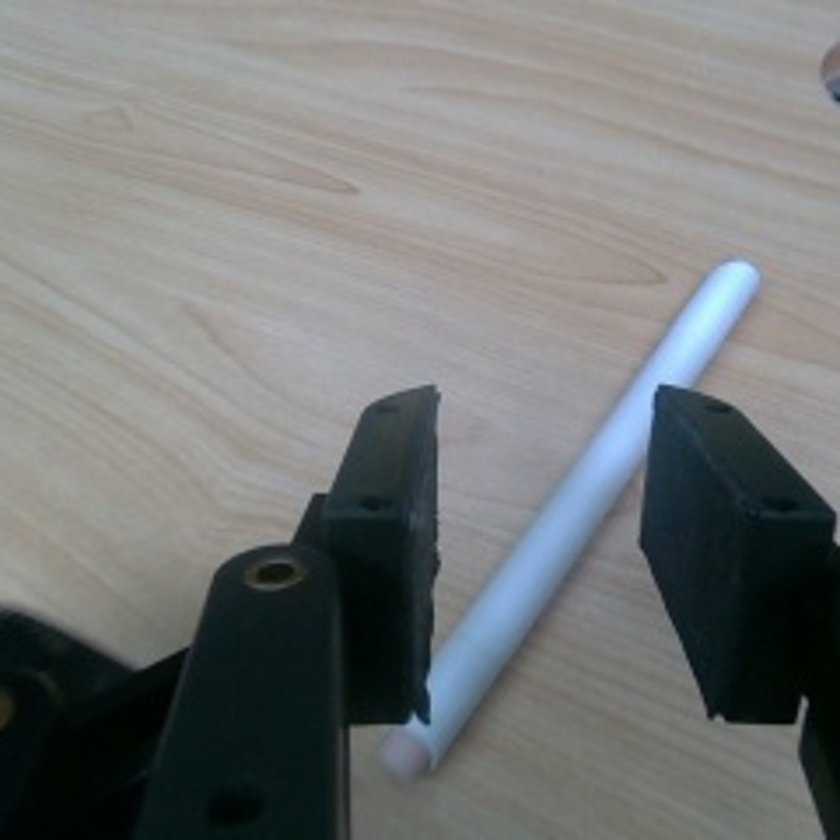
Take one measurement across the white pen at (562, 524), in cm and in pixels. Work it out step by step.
True span: about 14.5 cm
Opposite edges: (393, 774), (742, 262)
Span in pixels = sqrt((742 - 393)^2 + (774 - 262)^2) = 620 px
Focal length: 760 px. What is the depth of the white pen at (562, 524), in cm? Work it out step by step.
Distance from the camera = focal length * true span / span in pixels = 760 * 14.5 / 620 = 17.8 cm
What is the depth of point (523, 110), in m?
0.246
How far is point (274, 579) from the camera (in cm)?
7.2
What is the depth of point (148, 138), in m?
0.259
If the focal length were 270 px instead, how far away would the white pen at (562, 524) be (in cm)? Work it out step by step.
Distance from the camera = focal length * true span / span in pixels = 270 * 14.5 / 620 = 6.3 cm
